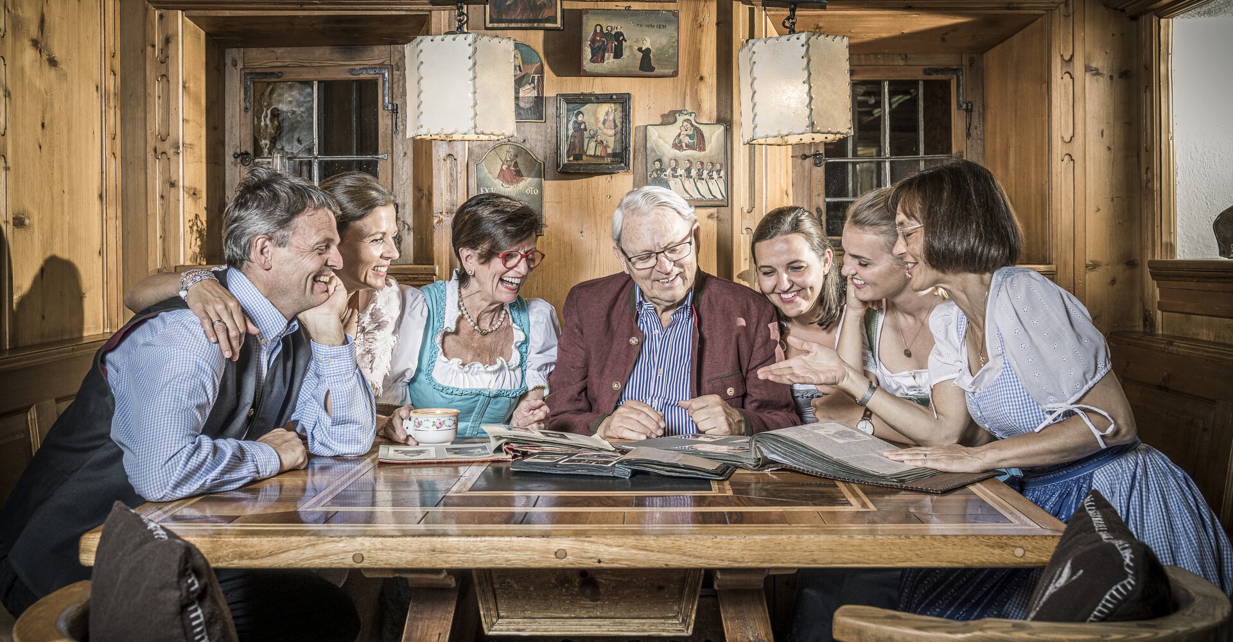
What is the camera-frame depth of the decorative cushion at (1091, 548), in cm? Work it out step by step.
Edge pixels: (1028, 607), (1176, 607)
Real size across the line of sight ≈ 17.6 cm
Apparent size = 1176 - 1028 = 148 px
Focal length ≈ 910 px
Depth = focal length × real size / apparent size = 910 × 17.6 / 148 = 108.2 cm
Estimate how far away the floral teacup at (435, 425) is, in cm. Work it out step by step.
Edge pixels: (404, 425), (457, 425)
Real size across the line of sight ≈ 13.1 cm
Apparent size = 457 - 404 = 53 px
Depth = focal length × real size / apparent size = 910 × 13.1 / 53 = 224.9 cm
